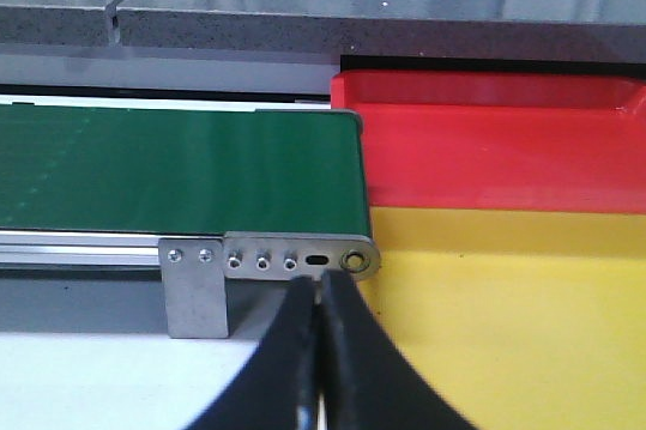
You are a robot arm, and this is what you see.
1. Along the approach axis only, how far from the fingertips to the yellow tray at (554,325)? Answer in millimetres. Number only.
191
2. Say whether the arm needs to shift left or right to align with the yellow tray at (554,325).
right
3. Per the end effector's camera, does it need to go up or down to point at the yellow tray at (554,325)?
down
